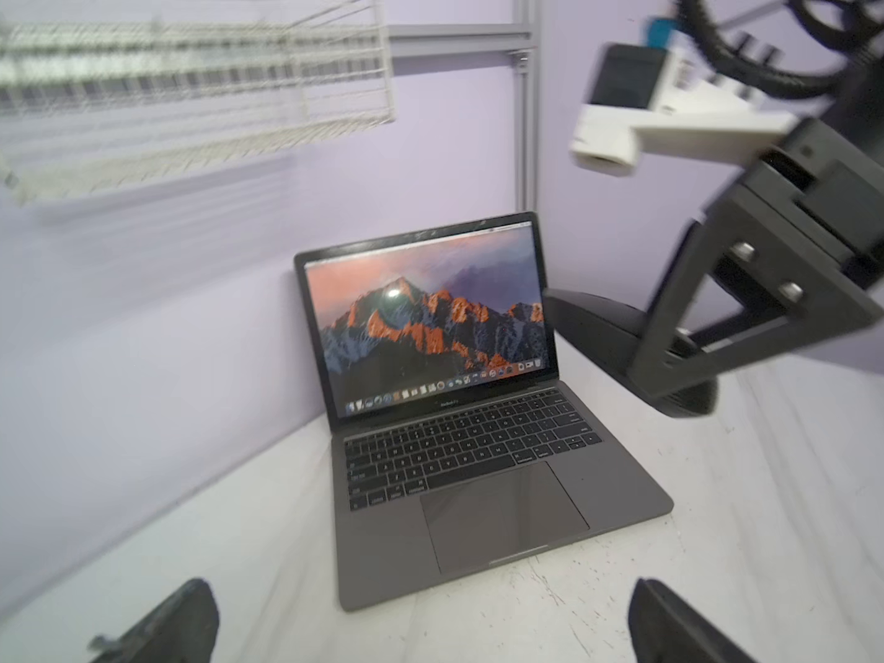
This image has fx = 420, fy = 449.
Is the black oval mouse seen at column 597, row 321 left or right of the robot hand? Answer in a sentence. To center on the black oval mouse seen at column 597, row 321, the arm must translate right.
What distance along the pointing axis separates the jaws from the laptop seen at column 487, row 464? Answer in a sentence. For the fingertips to be even with the laptop seen at column 487, row 464, the arm must advance 289 mm.
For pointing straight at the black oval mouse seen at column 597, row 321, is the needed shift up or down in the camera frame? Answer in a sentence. In the camera picture, the vertical way to aim at the black oval mouse seen at column 597, row 321 is up.
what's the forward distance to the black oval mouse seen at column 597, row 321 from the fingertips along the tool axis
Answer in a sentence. Measured along the approach axis, the fingertips are short of the black oval mouse seen at column 597, row 321 by 128 mm.
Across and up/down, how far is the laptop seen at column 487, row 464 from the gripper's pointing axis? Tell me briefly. Shift 61 mm to the right and 197 mm down.
